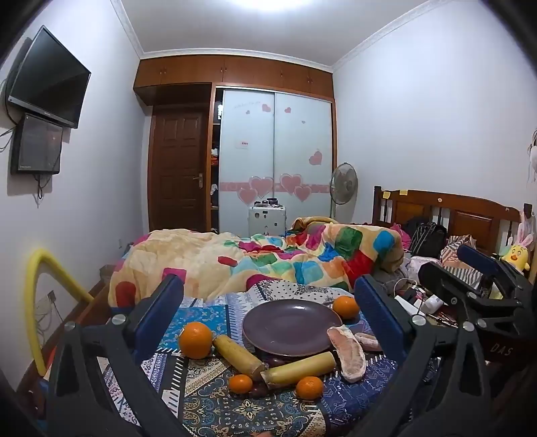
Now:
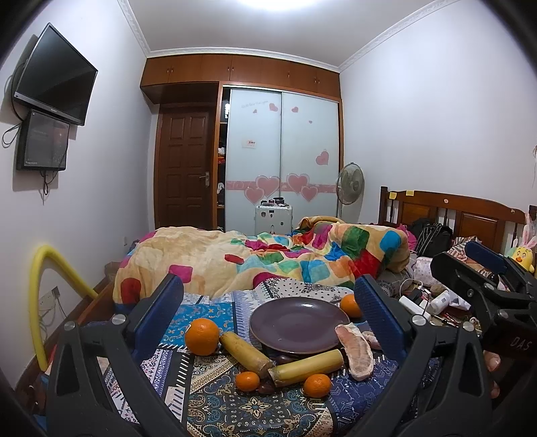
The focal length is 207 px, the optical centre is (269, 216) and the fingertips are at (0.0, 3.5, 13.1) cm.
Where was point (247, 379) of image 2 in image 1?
[240, 382]
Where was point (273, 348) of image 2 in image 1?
[266, 351]
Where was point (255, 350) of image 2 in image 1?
[247, 353]
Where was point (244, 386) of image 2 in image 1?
[237, 388]
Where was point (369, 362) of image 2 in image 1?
[361, 364]
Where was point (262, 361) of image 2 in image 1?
[254, 364]
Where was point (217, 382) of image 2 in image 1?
[211, 385]
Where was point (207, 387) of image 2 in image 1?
[201, 390]
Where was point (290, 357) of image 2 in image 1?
[282, 359]
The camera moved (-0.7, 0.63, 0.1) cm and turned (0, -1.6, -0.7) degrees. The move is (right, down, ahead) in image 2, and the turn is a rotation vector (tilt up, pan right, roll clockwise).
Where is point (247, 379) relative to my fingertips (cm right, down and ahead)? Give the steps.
Same point in image 1: (240, 382)
Lens distortion: too large to triangulate
Estimated depth ≈ 21.0 cm
Right of the camera ≈ -2.8 cm
Down from the camera ≈ 21.6 cm
Offset = (right, down, depth) − fingertips = (-2.8, 21.6, 21.0) − (0.0, 3.5, 13.1) = (-2.8, 18.1, 7.9) cm
Between the fingers? no
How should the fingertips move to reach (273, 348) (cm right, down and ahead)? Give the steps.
Same point in image 1: (266, 351)
Lens distortion: too large to triangulate
Estimated depth ≈ 28.2 cm
Right of the camera ≈ 0.7 cm
Down from the camera ≈ 21.1 cm
Offset = (right, down, depth) − fingertips = (0.7, 21.1, 28.2) − (0.0, 3.5, 13.1) = (0.7, 17.6, 15.1) cm
Between the fingers? no
